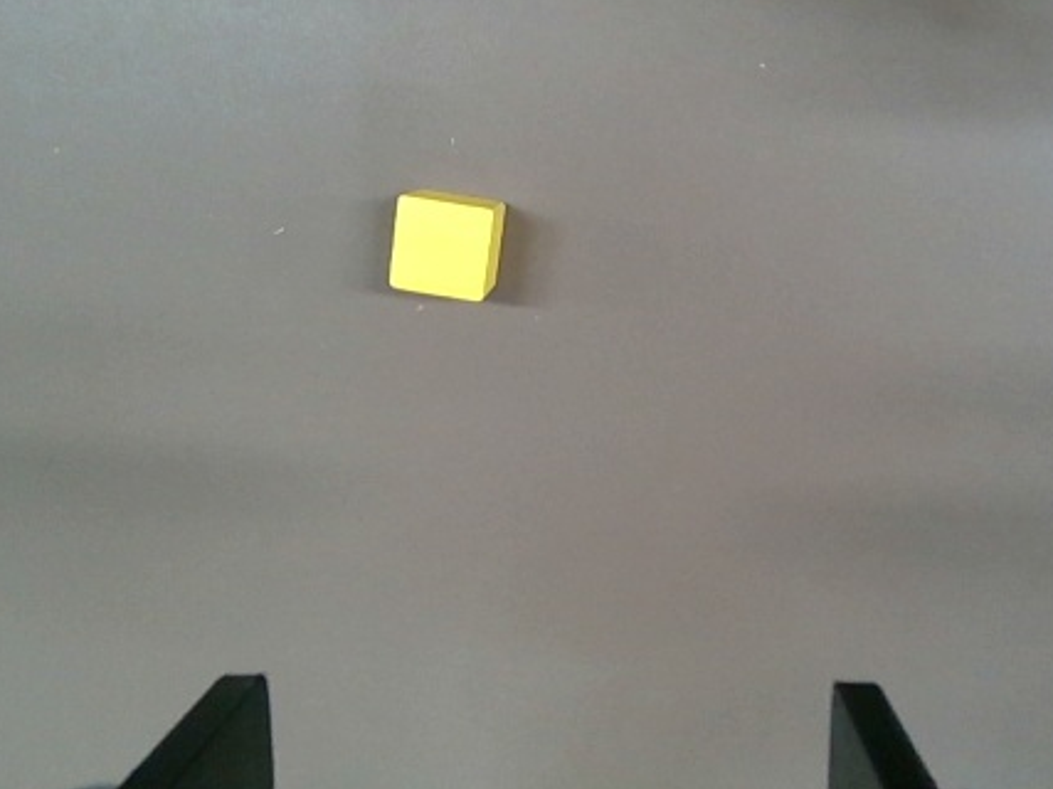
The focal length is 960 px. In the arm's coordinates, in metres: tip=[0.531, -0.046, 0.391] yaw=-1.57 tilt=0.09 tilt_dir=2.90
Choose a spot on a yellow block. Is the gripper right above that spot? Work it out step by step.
Yellow block: at (450, 233)
Spot straight below the gripper: (612, 322)
Offset right in the picture ≈ -0.082 m
Offset up in the picture ≈ 0.056 m
Picture right, in the arm's axes = (cos(yaw), sin(yaw)) = (cos(-1.57), sin(-1.57)) = (0.001, -1.000)
Picture up, in the arm's axes = (-sin(yaw), cos(yaw)) = (1.000, 0.001)
Move = offset right × picture right + offset up × picture up = -0.082 × (0.001, -1.000) + 0.056 × (1.000, 0.001) = (0.056, 0.082) m
New position = tip + move = (0.531, -0.046) + (0.056, 0.082) = (0.587, 0.036) m
Distance to move = √(0.056² + 0.082²) = 0.099 m
Lined up (within 0.02 m)? 0.099 ≥ 0.02, so no
